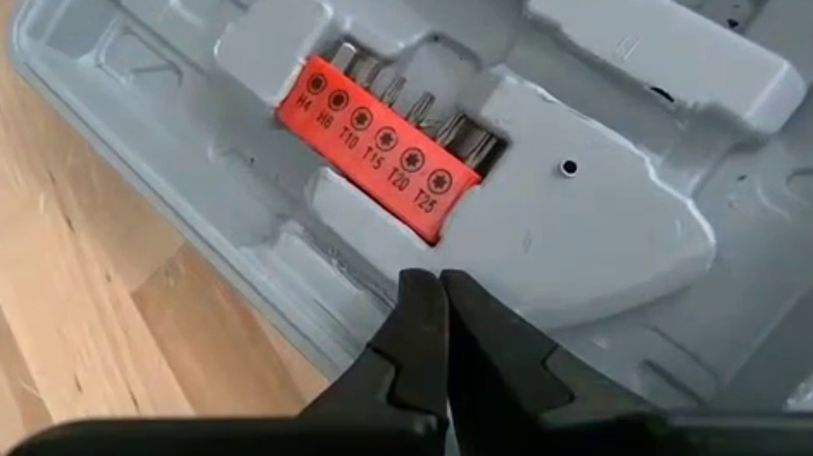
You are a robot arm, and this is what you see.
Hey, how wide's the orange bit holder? 0.018 m, roughly.
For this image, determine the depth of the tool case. About 0.116 m.
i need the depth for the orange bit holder About 0.124 m from the camera.
